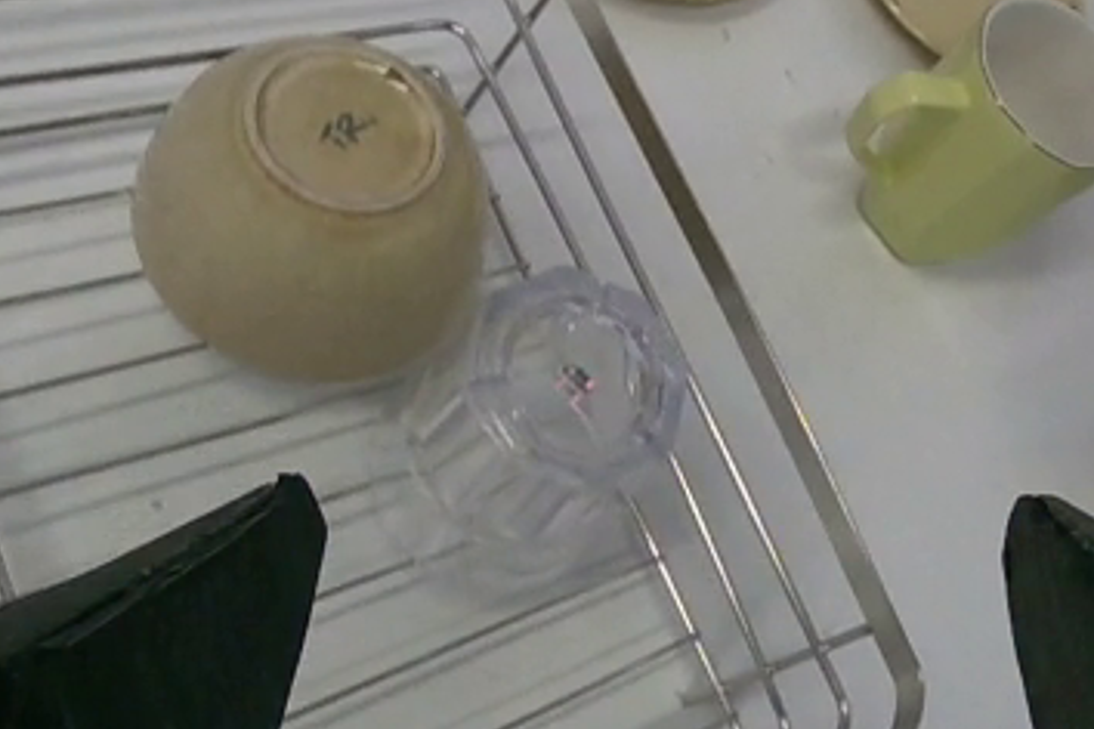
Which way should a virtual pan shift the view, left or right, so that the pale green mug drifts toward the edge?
left
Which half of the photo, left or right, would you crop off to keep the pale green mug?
left
